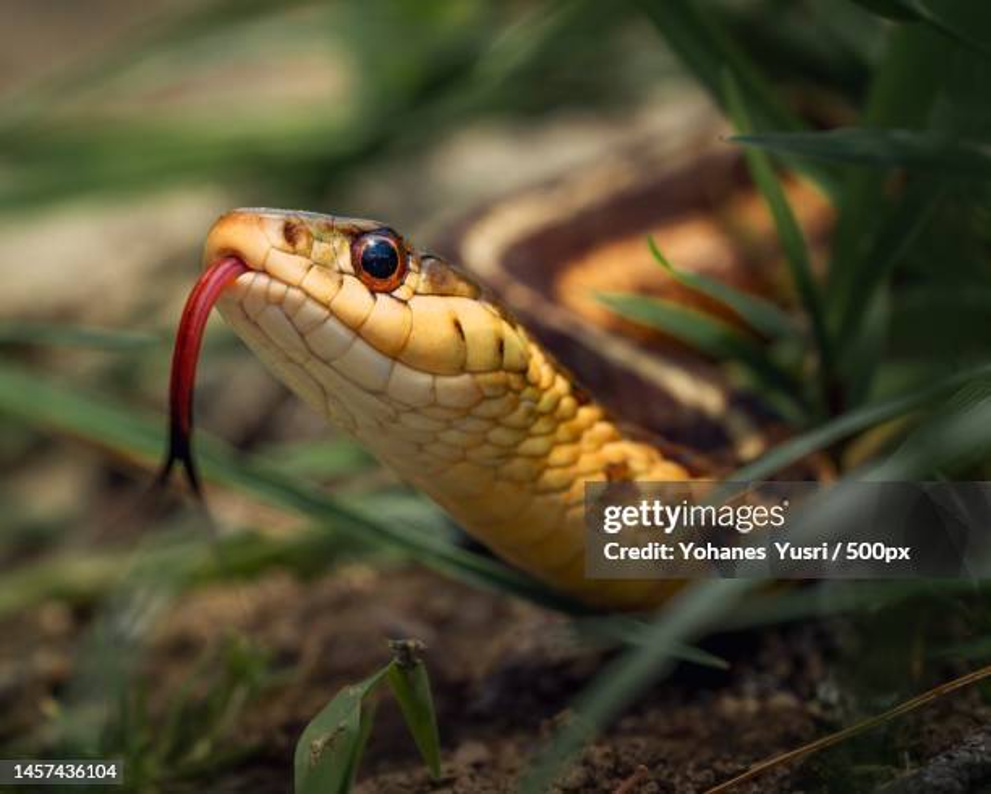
The Euclidean distance from the grass blade @ (786, 234) to the spot at (363, 564) measures 5.6cm.
Measured from the camera, the closer of the grass blade @ (786, 234) and the spot at (29, 584) is the grass blade @ (786, 234).
A straight line from the spot at (306, 295) to the spot at (672, 470) would be 3.3cm long.
The spot at (306, 295) is at a depth of 13.4cm.
Between the spot at (363, 564) and the spot at (672, 470), the one that comes first in depth is the spot at (672, 470).
